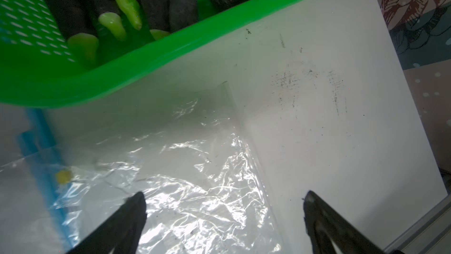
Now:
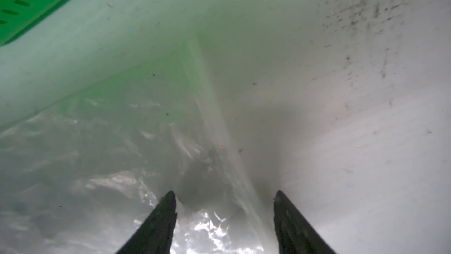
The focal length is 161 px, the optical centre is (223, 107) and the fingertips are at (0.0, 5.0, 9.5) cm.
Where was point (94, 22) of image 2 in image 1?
[174, 72]
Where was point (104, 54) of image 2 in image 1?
[177, 87]
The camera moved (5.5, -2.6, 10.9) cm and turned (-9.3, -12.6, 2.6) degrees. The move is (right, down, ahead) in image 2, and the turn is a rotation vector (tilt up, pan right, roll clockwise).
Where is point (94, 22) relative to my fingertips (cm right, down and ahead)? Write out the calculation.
In image 1: (174, 72)
Lens distortion: small
With the camera's turn undone = (174, 72) rotated by (9.3, 12.6, -2.6) degrees = (207, 47)
Shift in x = 207 − 94 = 113 px
Pixels from centre = 207 − 223 = -16 px
Depth = (focal length × move right − pixels from centre × move ahead) ÷ shift = (161 × 5.5 − (-16) × 10.9) ÷ 113 = (885.5 − (-174.4)) ÷ 113 = 1059.9 ÷ 113 = 9.4 cm
Right of the camera ≈ -7.6 cm
Down from the camera ≈ -4.7 cm
Offset = (right, down, depth) − fingertips = (-7.6, -4.7, 9.4) − (0.0, 5.0, 9.5) = (-7.6, -9.7, -0.1) cm
Would the fingertips close on that exact spot? no
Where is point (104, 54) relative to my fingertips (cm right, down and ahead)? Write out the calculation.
In image 1: (177, 87)
Lens distortion: small
With the camera's turn undone = (177, 87) rotated by (9.3, 12.6, -2.6) degrees = (211, 62)
Shift in x = 211 − 104 = 107 px
Pixels from centre = 211 − 223 = -12 px
Depth = (focal length × move right − pixels from centre × move ahead) ÷ shift = (161 × 5.5 − (-12) × 10.9) ÷ 107 = (885.5 − (-130.8)) ÷ 107 = 1016.3 ÷ 107 = 9.5 cm
Right of the camera = (x − centre x) × depth ÷ focal length = (104 − 223) × 9.5 ÷ 161 = -7.0 cm
Down from the camera = (y − centre y) × depth ÷ focal length = (54 − 107) × 9.5 ÷ 161 = -3.1 cm
Offset = (right, down, depth) − fingertips = (-7.0, -3.1, 9.5) − (0.0, 5.0, 9.5) = (-7.0, -8.1, 0.0) cm
Would the fingertips close on that exact spot? no
